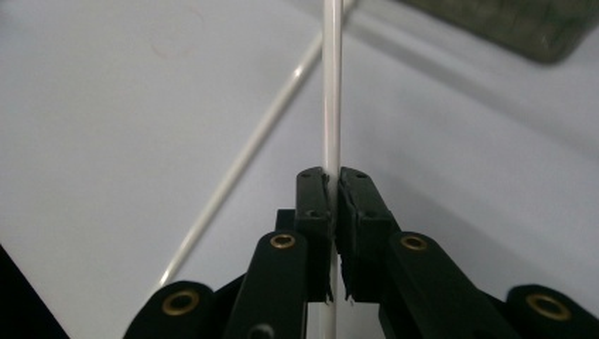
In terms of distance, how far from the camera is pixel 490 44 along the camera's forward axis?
161mm

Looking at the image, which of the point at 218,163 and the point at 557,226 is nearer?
the point at 557,226

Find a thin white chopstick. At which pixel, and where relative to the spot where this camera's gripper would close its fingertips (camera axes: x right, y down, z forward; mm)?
(332, 85), offset (2, -35, -9)

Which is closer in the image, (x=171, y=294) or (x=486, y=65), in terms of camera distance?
(x=171, y=294)

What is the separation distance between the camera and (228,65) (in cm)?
19.5

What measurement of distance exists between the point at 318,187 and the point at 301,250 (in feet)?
0.088

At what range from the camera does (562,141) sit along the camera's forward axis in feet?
0.456

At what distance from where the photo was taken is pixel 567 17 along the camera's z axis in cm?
12.5

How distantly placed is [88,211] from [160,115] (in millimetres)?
72

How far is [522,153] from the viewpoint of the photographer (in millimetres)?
141

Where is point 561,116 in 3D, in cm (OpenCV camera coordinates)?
(12.3, -2.5, 14.3)

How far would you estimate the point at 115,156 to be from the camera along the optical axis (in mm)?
192

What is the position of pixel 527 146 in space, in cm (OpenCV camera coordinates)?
(10.6, -1.1, 14.2)

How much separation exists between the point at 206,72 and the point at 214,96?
0.020m

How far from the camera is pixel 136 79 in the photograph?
20.8 cm

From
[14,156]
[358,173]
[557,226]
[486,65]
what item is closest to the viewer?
[358,173]

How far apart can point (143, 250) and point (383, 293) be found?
0.464ft

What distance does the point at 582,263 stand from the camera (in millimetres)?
123
